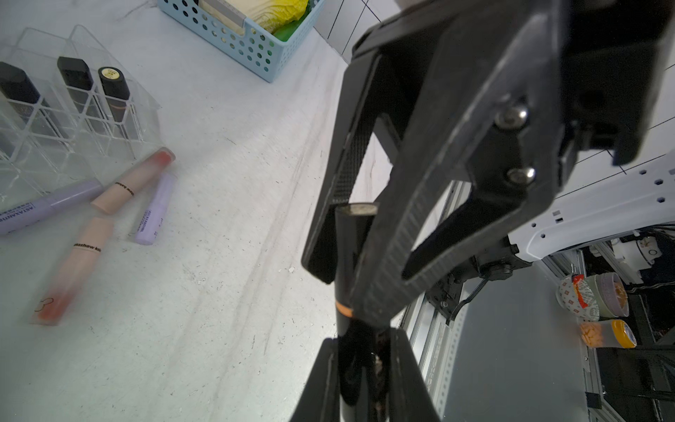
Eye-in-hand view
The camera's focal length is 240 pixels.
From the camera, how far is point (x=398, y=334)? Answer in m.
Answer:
0.088 m
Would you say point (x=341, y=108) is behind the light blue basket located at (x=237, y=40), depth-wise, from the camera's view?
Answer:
no
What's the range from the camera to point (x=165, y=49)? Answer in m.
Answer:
0.346 m
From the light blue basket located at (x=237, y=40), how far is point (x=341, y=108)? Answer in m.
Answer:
0.398 m
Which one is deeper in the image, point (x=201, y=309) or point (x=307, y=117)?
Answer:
point (x=307, y=117)
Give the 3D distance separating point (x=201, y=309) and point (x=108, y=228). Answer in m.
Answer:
0.119 m
